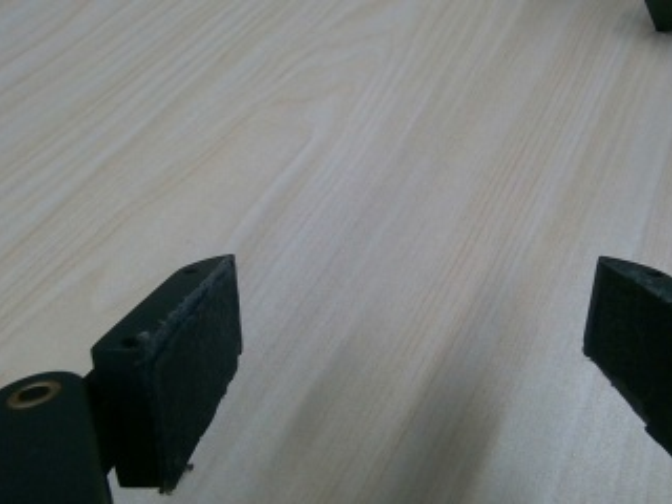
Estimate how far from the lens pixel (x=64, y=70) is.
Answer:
About 20.5 centimetres
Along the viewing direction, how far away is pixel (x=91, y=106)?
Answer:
About 19.3 centimetres
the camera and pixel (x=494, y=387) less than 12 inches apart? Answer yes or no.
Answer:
Yes
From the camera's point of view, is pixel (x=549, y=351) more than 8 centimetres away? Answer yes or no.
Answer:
Yes
